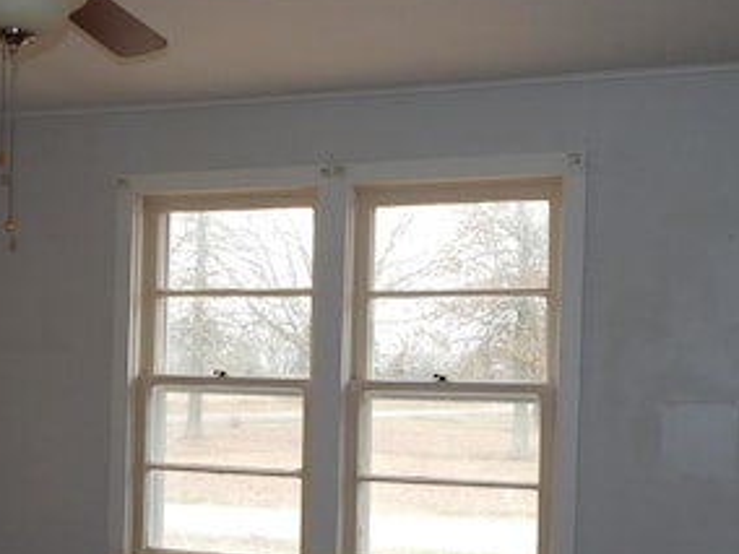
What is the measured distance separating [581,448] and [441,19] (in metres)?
1.49

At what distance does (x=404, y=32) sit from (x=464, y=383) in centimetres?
126

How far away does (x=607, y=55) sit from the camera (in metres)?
3.41

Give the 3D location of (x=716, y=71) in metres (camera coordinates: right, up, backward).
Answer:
(1.14, 0.67, -3.50)

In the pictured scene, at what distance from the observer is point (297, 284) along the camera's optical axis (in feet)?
12.9

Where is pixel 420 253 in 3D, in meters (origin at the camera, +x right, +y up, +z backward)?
(0.19, 0.08, -3.84)

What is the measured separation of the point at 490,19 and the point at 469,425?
1426 mm

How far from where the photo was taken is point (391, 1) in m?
2.93

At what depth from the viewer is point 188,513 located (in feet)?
13.1

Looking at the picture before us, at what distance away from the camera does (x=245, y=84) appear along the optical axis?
3809 millimetres

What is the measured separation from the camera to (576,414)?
3.51 meters

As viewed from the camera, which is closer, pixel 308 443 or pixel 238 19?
pixel 238 19

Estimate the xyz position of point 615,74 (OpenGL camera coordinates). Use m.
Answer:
(0.83, 0.68, -3.59)

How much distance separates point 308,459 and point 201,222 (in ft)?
3.47

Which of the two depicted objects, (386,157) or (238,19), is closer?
(238,19)

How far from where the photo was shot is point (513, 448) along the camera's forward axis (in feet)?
11.9

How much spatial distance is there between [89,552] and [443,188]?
200 cm

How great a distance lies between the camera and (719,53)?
132 inches

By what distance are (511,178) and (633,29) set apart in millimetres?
728

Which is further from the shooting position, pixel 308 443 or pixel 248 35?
pixel 308 443

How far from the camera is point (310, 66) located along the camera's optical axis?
357cm
